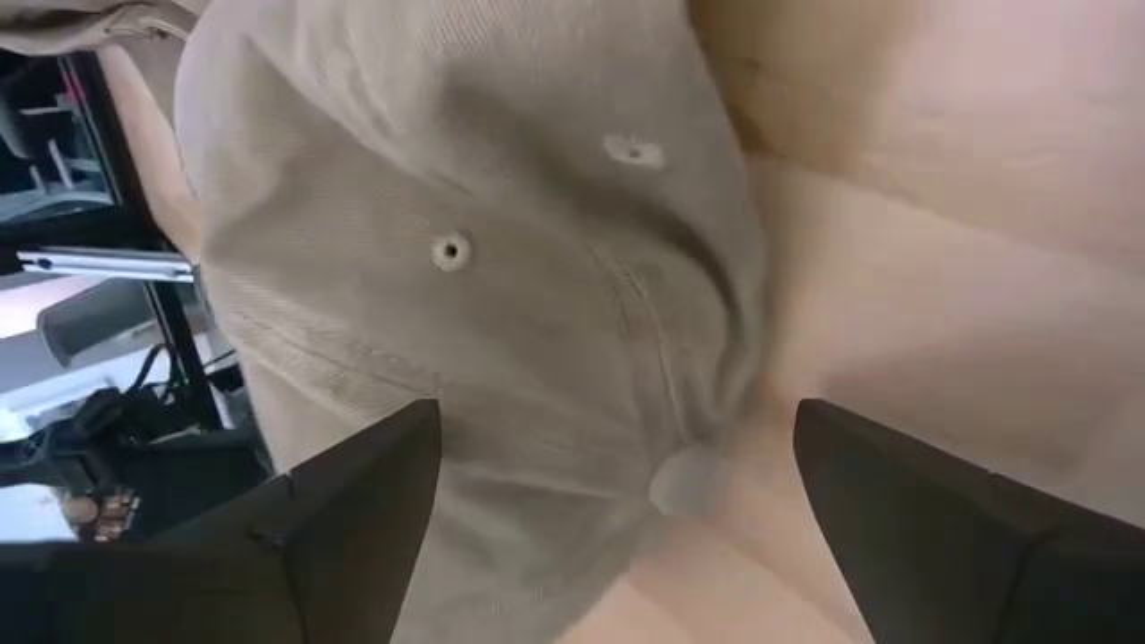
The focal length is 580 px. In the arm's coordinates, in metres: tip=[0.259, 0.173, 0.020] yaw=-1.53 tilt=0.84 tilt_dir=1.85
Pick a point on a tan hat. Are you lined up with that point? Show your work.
Tan hat: pixel (483, 251)
Spot straight below the gripper: (643, 412)
Gap right in the picture ≈ -0.027 m
Gap up in the picture ≈ 0.029 m
Picture right, in the arm's axes = (cos(yaw), sin(yaw)) = (cos(-1.53), sin(-1.53)) = (0.041, -0.999)
Picture up, in the arm's axes = (-sin(yaw), cos(yaw)) = (0.999, 0.041)
Move = gap right × picture right + gap up × picture up = -0.027 × (0.041, -0.999) + 0.029 × (0.999, 0.041) = (0.028, 0.028) m
Target = tip + move = (0.259, 0.173) + (0.028, 0.028) = (0.287, 0.201) m
Length of the move = √(0.028² + 0.028²) = 0.040 m
Lined up (within 0.02 m)? 0.040 ≥ 0.02, so no
